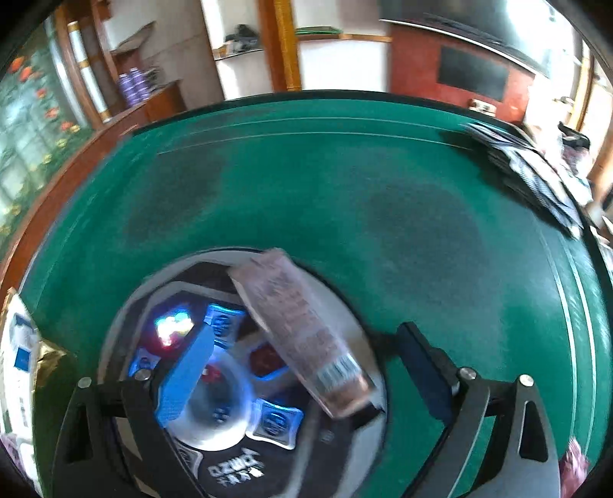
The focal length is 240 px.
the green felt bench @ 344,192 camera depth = 18 cm
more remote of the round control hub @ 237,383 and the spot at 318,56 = the spot at 318,56
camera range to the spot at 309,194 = 18 cm
